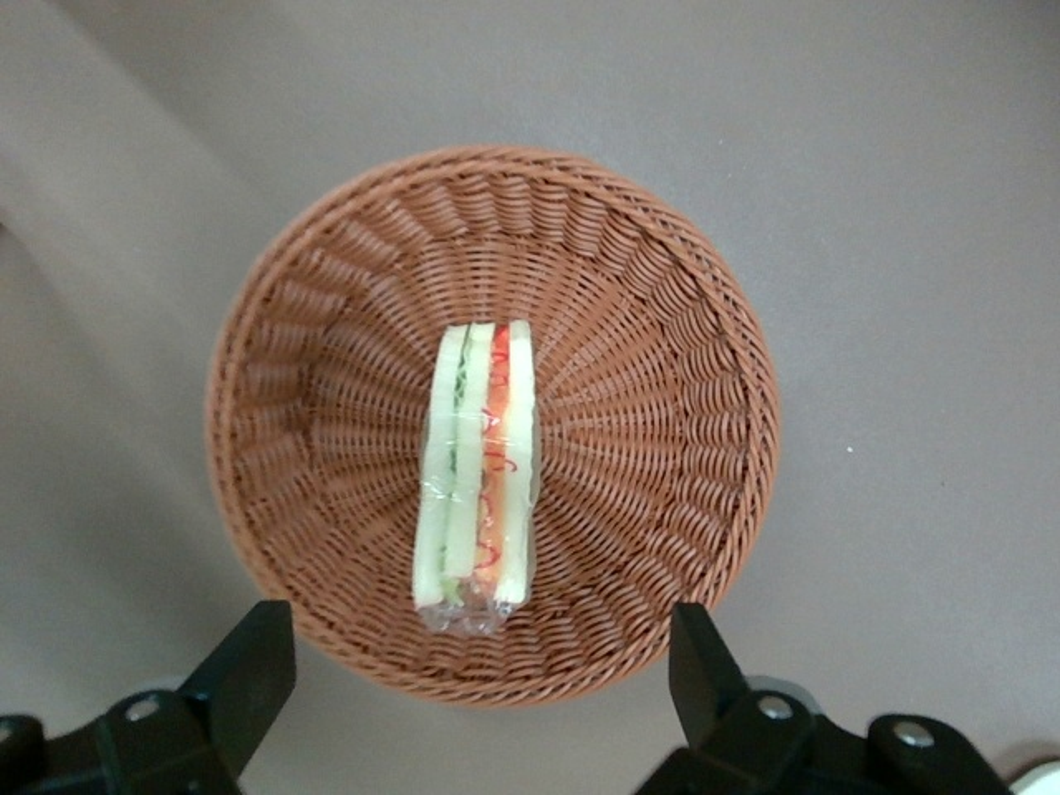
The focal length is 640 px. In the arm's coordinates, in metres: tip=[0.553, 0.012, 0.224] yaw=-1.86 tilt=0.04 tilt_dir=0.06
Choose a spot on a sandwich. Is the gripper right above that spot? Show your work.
Sandwich: pixel (477, 497)
Going straight down, the gripper lands at: (509, 489)
Offset right in the picture: about -0.014 m
Offset up in the picture: about -0.002 m
Picture right, in the arm's axes = (cos(yaw), sin(yaw)) = (cos(-1.86), sin(-1.86)) = (-0.285, -0.958)
Picture up, in the arm's axes = (-sin(yaw), cos(yaw)) = (0.958, -0.285)
Move = offset right * picture right + offset up * picture up = -0.014 * (-0.285, -0.958) + (-0.002) * (0.958, -0.285) = (0.002, 0.014) m
Target = tip + move = (0.553, 0.012) + (0.002, 0.014) = (0.555, 0.026) m
Distance to move = sqrt(0.002^2 + 0.014^2) = 0.014 m
Lined up (within 0.02 m)? 0.014 < 0.02, so yes
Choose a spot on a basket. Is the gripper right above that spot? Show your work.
Basket: pixel (663, 333)
Going straight down, the gripper lands at: (509, 489)
Offset right in the picture: about 0.083 m
Offset up in the picture: about 0.067 m
Picture right, in the arm's axes = (cos(yaw), sin(yaw)) = (cos(-1.86), sin(-1.86)) = (-0.285, -0.958)
Picture up, in the arm's axes = (-sin(yaw), cos(yaw)) = (0.958, -0.285)
Move = offset right * picture right + offset up * picture up = 0.083 * (-0.285, -0.958) + 0.067 * (0.958, -0.285) = (0.041, -0.099) m
Target = tip + move = (0.553, 0.012) + (0.041, -0.099) = (0.594, -0.087) m
Distance to move = sqrt(0.041^2 + (-0.099)^2) = 0.107 m
Lined up (within 0.02 m)? 0.107 >= 0.02, so no
